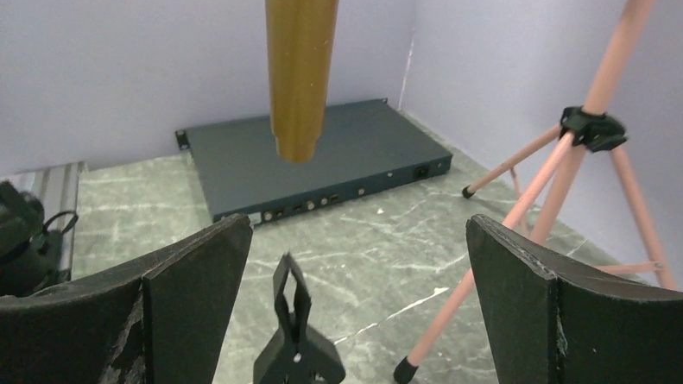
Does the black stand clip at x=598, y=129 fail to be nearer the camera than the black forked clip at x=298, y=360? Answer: yes
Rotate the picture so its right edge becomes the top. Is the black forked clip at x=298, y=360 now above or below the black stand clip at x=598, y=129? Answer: below
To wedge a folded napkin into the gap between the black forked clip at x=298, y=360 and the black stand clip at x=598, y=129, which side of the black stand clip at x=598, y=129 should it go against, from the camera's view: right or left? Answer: left
